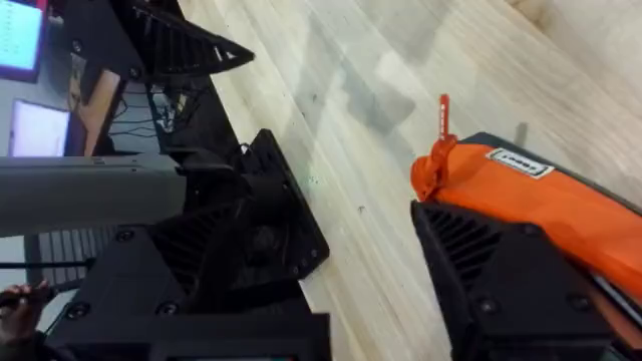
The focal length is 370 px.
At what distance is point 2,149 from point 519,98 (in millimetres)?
2372

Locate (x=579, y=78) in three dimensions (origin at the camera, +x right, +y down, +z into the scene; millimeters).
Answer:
(178, -68, 256)

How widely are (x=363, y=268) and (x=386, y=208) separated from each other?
7.1cm

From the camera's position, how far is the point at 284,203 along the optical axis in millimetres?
450

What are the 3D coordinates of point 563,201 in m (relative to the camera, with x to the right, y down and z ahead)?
(0.129, 0.014, 0.199)

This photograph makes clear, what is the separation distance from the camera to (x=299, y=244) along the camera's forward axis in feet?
1.452

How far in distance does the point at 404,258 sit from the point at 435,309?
0.052m

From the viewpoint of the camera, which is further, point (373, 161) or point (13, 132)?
point (13, 132)

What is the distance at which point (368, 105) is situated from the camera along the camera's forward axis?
1.275 ft

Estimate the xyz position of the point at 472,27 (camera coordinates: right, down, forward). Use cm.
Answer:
(12.5, -12.6, 31.2)

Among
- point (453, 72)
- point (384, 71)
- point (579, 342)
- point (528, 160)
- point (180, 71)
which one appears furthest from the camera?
point (384, 71)

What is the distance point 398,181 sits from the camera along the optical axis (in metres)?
0.360

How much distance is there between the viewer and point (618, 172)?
23.9cm

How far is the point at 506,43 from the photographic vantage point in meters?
0.292

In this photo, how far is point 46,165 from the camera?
29.4 cm

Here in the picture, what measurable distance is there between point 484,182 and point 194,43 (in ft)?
0.634

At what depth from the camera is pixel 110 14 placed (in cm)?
20.0

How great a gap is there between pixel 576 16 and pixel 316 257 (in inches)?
12.79

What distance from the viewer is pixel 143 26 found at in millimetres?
214

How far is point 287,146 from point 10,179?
0.283 m

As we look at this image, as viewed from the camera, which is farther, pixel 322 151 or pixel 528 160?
pixel 322 151

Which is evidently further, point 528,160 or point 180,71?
point 528,160

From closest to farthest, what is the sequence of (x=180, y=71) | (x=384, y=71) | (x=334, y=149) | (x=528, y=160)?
1. (x=180, y=71)
2. (x=528, y=160)
3. (x=384, y=71)
4. (x=334, y=149)
